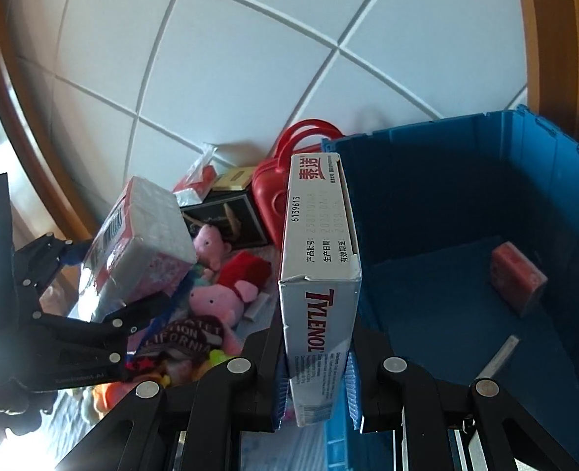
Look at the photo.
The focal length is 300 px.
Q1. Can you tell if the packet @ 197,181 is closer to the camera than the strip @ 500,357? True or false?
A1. False

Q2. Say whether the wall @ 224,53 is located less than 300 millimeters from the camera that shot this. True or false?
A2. False

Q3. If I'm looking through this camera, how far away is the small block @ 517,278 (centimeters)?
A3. 40.5 centimeters

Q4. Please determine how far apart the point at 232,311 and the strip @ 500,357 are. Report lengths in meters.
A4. 0.489 meters

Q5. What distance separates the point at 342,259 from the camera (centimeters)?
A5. 7.4 centimeters

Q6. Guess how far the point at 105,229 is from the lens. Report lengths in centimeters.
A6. 19.8 centimeters

